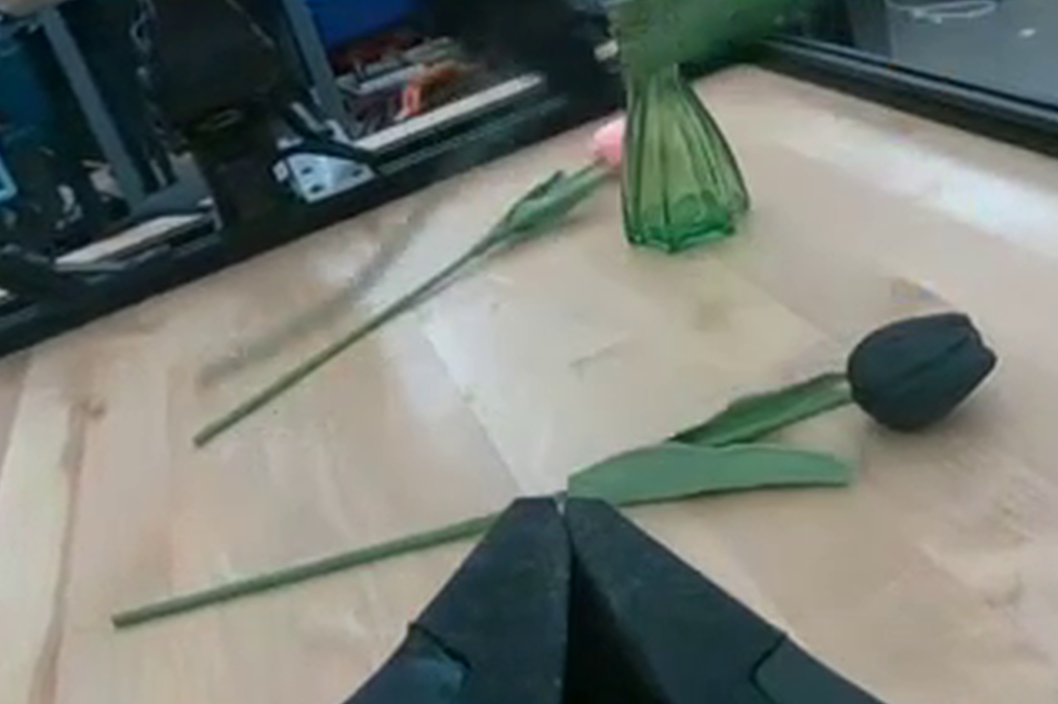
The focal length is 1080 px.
### Going straight to the leaf located at (672, 472) from the black tulip located at (922, 358), does the wrist move toward the image's right or left side?
Left

### Which vertical line of a 3x3 composition grid lies farther from the black tulip located at (922, 358): right or left?
Left

